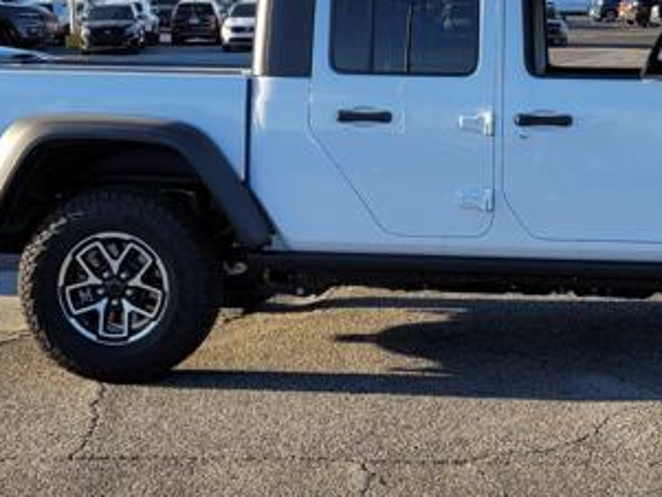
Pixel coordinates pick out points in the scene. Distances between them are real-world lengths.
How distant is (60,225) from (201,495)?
168 centimetres

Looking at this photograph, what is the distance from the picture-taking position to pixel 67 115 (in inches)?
214

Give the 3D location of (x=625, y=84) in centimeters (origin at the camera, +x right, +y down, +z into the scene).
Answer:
(126, -70, 507)

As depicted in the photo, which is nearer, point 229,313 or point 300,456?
point 300,456

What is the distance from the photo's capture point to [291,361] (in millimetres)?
5805

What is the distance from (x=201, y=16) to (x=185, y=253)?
3730cm

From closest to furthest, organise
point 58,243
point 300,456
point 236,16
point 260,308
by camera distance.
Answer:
1. point 300,456
2. point 58,243
3. point 260,308
4. point 236,16

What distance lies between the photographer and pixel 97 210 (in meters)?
5.44

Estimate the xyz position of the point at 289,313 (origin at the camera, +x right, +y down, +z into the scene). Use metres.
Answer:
(-0.22, 0.35, 6.73)

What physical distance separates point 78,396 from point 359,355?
130cm

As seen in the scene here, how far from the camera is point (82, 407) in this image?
526 cm

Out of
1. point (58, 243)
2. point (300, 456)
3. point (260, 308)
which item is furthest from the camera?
point (260, 308)

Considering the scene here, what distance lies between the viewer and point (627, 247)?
5100mm

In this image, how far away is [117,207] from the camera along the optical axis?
5.44 m

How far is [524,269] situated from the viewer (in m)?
5.18

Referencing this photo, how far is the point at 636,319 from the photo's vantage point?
635cm

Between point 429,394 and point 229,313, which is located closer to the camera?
point 429,394

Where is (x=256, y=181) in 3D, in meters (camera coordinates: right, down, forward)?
(-0.32, -0.29, 5.37)

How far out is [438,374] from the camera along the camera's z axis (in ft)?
18.1

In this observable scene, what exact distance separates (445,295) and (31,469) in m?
2.98

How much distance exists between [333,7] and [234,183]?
2.89 feet

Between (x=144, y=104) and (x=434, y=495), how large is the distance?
7.39 feet
